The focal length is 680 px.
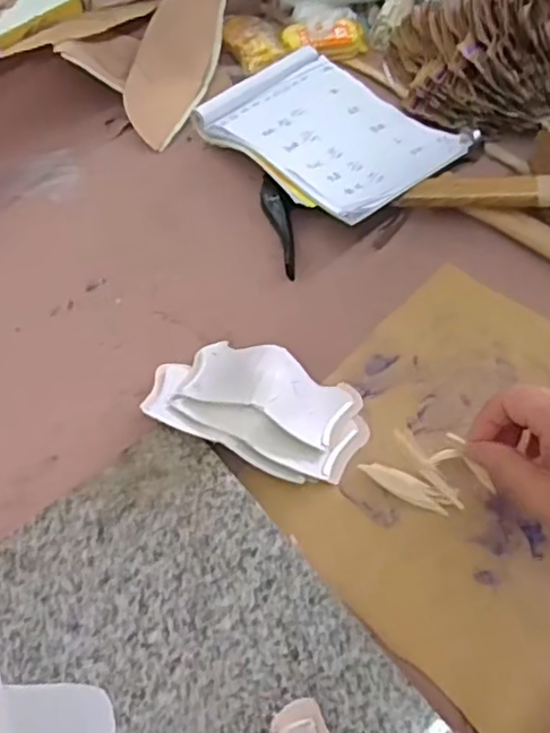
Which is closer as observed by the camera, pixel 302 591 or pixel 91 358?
pixel 302 591

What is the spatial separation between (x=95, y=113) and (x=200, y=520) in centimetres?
41.9

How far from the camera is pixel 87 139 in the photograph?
643 mm

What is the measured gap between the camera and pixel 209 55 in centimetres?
63.6

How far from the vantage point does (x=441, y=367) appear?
0.492 metres

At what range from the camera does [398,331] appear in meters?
0.507

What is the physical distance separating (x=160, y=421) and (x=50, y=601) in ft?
0.400

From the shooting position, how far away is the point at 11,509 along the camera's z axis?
45.8 cm

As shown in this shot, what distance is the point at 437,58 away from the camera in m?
0.593

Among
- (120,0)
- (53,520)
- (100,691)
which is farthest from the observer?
(120,0)

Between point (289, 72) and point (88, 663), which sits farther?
point (289, 72)

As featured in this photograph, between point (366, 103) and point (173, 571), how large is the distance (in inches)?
16.80

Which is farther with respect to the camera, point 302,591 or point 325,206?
point 325,206

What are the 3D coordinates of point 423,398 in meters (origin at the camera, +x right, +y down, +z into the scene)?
(0.106, 0.023, 0.481)

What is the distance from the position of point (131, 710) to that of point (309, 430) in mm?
187

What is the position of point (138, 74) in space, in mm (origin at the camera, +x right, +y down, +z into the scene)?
(-130, -279, 638)

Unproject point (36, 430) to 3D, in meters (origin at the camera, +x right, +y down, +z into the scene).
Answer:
(-0.168, 0.045, 0.487)

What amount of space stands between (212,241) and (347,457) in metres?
0.217

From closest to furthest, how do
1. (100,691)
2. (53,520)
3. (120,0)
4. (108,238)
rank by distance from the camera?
(100,691) → (53,520) → (108,238) → (120,0)

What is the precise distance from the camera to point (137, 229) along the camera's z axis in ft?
1.876

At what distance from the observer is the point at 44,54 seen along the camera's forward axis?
0.595 meters

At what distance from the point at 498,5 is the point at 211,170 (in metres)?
0.305

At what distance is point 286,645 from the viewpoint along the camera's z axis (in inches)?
14.99
